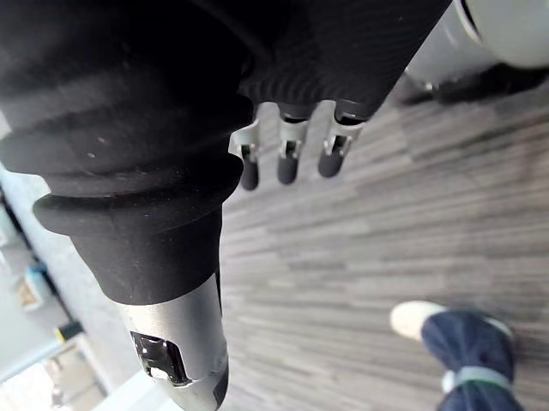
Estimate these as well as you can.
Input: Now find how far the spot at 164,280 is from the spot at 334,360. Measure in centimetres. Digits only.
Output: 111.7
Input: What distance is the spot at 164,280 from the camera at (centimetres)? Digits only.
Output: 6.3
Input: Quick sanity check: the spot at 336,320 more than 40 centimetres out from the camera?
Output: yes
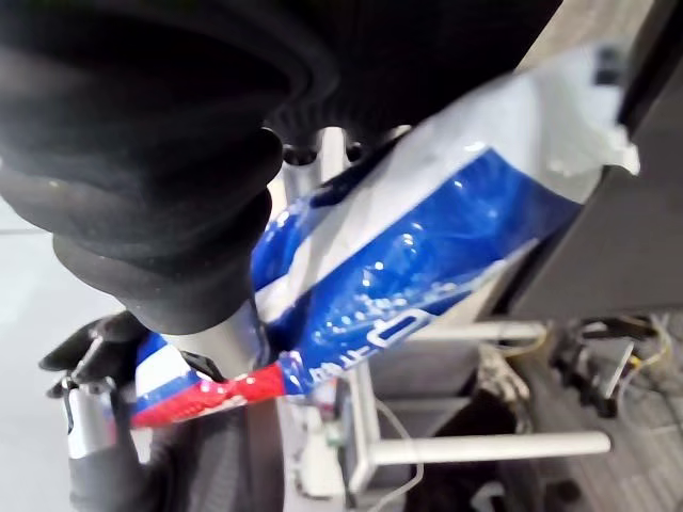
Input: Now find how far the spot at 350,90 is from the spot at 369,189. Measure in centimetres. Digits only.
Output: 2.9
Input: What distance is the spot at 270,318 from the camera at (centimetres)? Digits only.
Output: 12.0
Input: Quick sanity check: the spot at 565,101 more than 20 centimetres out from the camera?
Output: no
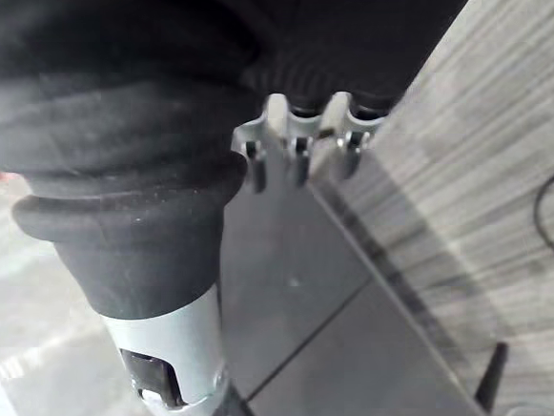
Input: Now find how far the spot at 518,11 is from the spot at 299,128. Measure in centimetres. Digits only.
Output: 54.6
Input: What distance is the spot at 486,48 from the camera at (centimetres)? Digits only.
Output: 50.7
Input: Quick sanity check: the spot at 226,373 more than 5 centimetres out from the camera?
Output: yes
